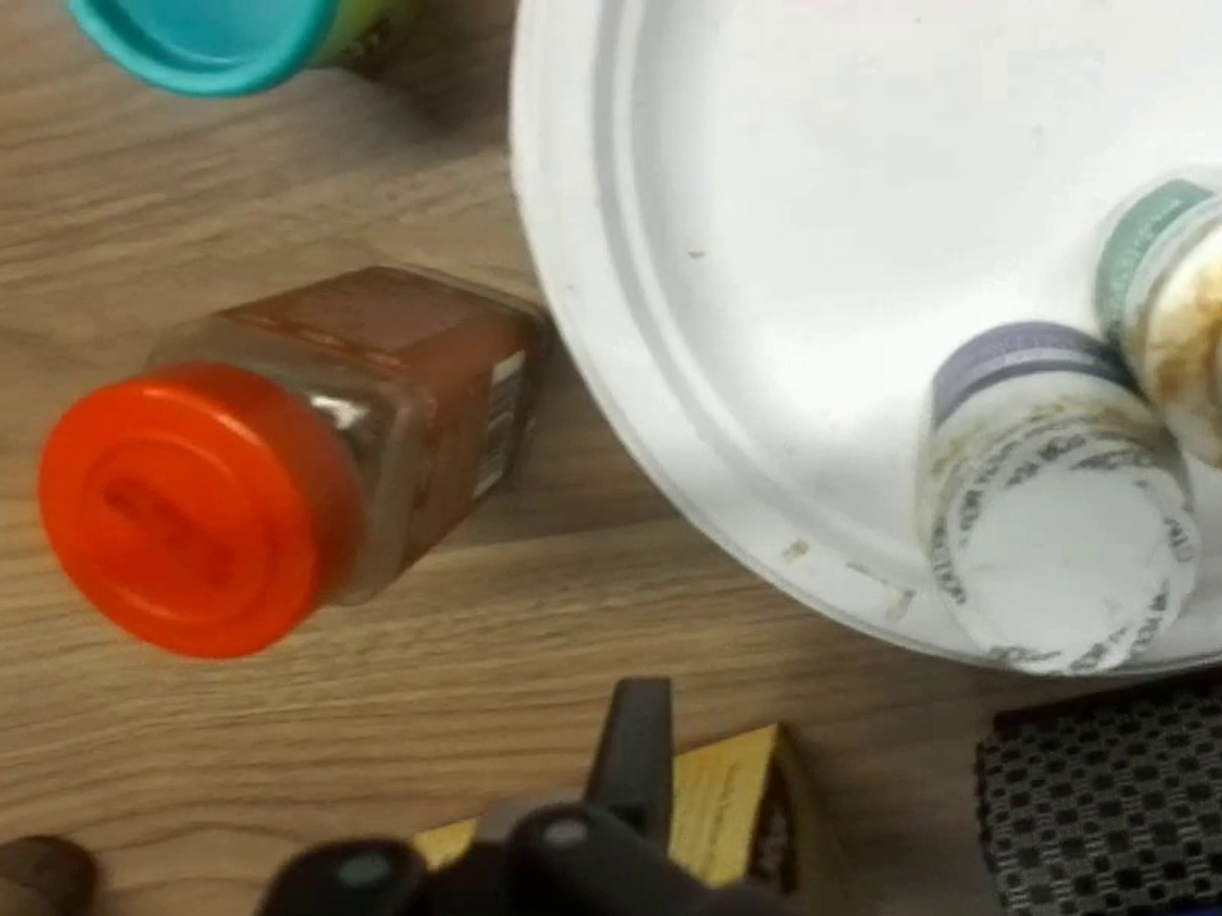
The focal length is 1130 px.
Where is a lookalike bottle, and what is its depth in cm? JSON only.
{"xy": [261, 473], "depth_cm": 16.0}
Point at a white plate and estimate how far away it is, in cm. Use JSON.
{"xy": [825, 175], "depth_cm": 23.3}
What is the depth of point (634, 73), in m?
0.229
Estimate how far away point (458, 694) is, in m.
0.298
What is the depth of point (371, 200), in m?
0.251
